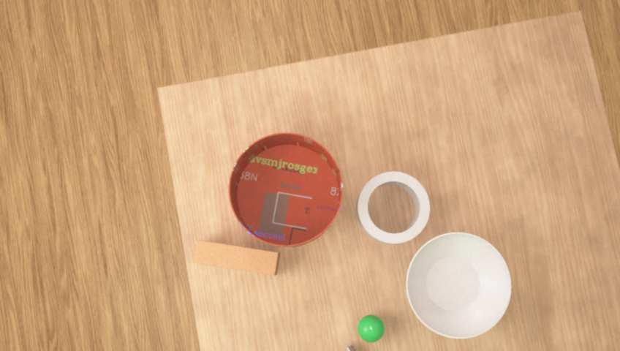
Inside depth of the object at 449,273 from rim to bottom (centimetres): 3.9 cm
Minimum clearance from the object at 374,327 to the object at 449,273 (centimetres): 4.8 cm
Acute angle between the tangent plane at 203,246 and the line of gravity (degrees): 90 deg
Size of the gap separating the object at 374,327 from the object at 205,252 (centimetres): 13.9 cm
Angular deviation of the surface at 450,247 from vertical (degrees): 50 deg
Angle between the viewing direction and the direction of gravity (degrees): 7 deg
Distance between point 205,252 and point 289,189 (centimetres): 16.1 cm
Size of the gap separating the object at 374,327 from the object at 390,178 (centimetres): 10.6 cm
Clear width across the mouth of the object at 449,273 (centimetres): 14.6 cm
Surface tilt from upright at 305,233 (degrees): 90 deg
